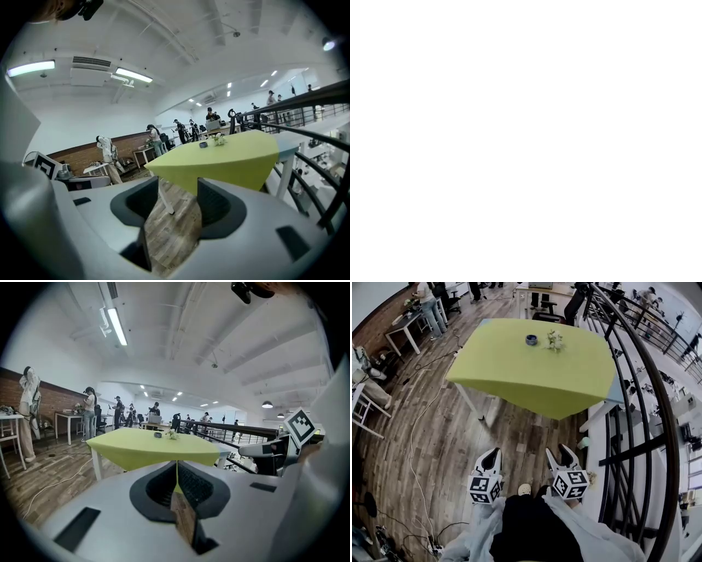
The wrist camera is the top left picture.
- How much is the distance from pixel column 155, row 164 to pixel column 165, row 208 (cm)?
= 76.5
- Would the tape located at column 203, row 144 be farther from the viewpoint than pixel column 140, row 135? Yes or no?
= no
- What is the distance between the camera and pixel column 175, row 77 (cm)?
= 299.4
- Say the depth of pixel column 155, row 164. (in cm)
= 74.9
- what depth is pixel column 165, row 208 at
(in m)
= 0.937
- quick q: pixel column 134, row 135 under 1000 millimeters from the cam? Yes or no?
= no
